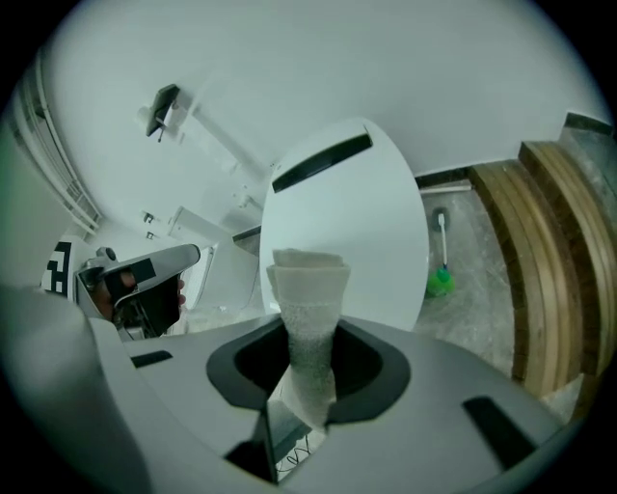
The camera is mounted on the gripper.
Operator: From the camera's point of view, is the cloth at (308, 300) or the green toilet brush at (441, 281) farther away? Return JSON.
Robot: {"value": "green toilet brush"}
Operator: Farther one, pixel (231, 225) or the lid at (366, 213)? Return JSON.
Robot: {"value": "pixel (231, 225)"}
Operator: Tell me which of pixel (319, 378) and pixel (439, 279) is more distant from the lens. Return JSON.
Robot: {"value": "pixel (439, 279)"}
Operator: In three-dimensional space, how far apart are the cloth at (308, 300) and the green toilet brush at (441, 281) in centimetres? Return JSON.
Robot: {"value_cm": 44.6}
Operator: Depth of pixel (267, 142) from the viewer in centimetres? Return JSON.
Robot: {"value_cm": 56.6}
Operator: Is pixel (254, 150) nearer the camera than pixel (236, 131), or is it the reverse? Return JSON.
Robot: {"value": "pixel (236, 131)"}
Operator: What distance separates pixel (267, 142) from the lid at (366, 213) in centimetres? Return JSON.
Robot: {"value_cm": 59.6}
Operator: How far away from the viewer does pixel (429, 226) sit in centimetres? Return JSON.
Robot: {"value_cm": 56.3}
